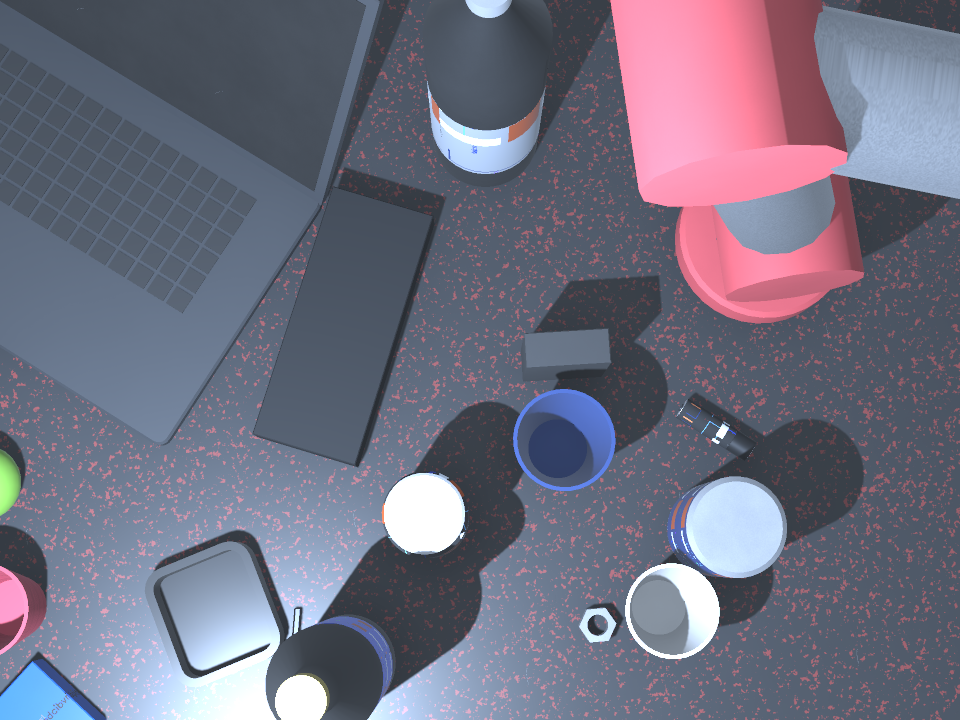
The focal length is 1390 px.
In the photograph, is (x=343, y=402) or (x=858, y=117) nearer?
(x=858, y=117)

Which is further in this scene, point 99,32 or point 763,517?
point 99,32

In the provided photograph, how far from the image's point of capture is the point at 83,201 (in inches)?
45.15

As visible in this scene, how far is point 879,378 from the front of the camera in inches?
44.90

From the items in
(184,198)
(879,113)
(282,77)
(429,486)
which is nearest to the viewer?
(879,113)

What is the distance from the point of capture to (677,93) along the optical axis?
0.665 m

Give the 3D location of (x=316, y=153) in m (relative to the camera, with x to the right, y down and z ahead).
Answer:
(-0.130, -0.165, 1.108)

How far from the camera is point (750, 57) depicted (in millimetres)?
656

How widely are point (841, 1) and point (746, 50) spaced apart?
583 mm

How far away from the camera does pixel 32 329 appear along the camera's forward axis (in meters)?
1.132

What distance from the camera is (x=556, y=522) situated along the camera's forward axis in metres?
1.123

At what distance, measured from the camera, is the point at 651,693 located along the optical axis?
1.104m

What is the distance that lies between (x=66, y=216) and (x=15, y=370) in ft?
0.437

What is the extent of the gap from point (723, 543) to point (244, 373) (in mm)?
410

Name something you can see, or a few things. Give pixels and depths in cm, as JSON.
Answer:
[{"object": "can", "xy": [727, 528], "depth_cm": 101.3}, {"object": "tray", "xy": [214, 613], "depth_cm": 110.9}]

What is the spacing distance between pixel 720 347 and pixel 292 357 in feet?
1.146

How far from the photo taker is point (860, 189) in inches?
45.78

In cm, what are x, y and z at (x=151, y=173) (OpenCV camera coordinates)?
(-27.2, -15.4, 114.9)
